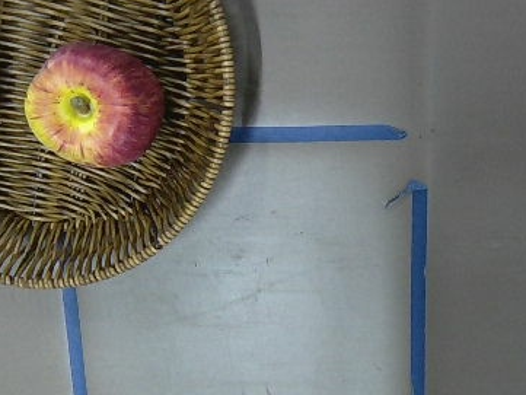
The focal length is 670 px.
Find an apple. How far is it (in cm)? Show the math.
Location: (95, 102)
Edge pixels: (68, 159), (122, 51)
Span in pixels = √((122 − 68)² + (159 − 51)²) = 121 px
Actual span ≈ 6.7 cm
Distance = focal length × actual span / span in pixels = 670 × 6.7 / 121 = 37.1 cm
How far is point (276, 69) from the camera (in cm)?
41.9
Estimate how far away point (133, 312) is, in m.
0.462
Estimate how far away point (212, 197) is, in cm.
44.0
